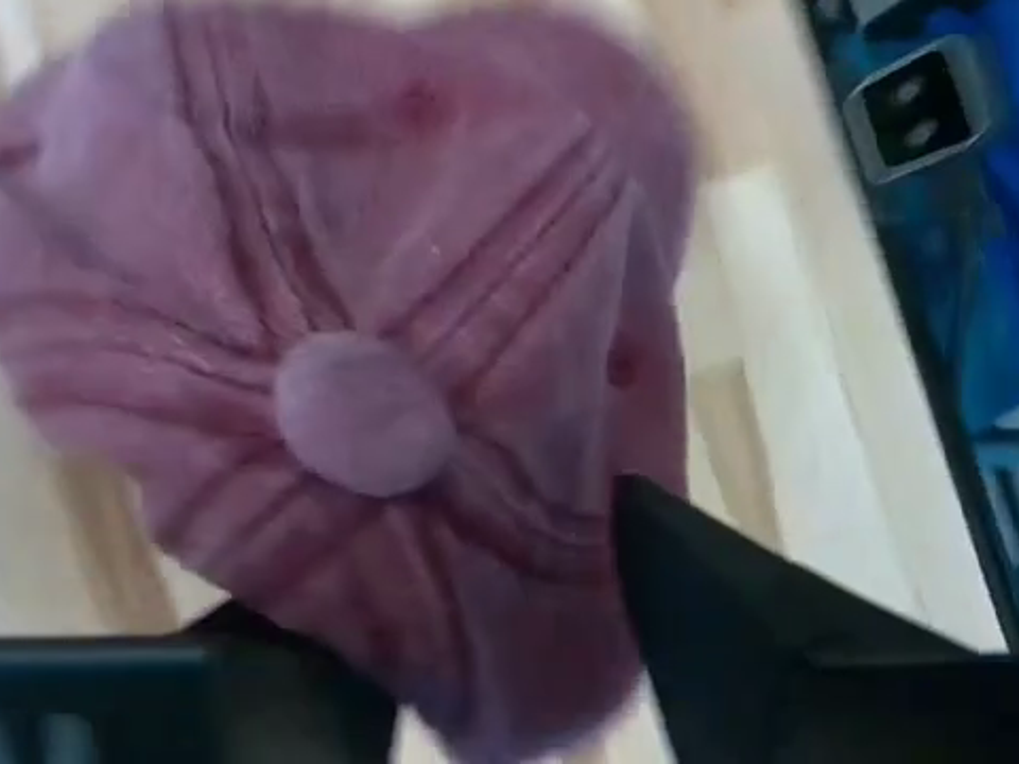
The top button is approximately 1.0 inches in width.
